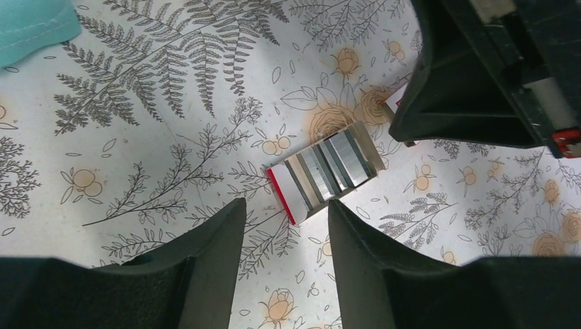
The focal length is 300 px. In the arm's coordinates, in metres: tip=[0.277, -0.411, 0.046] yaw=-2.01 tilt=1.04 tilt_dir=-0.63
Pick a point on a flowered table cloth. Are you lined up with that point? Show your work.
Flowered table cloth: at (154, 110)
Going straight down, the gripper lands at: (269, 205)
Gap right in the image ≈ -0.071 m
Gap up in the image ≈ 0.054 m
Image right, in the arm's axes = (cos(yaw), sin(yaw)) = (cos(-2.01), sin(-2.01)) = (-0.425, -0.905)
Image up, in the arm's axes = (-sin(yaw), cos(yaw)) = (0.905, -0.425)
Move = gap right × image right + gap up × image up = -0.071 × (-0.425, -0.905) + 0.054 × (0.905, -0.425) = (0.079, 0.041) m
Goal = tip + move = (0.277, -0.411) + (0.079, 0.041) = (0.356, -0.370) m
Distance to move = √(0.079² + 0.041²) = 0.089 m
Lined up (within 0.02 m)? 0.089 ≥ 0.02, so no
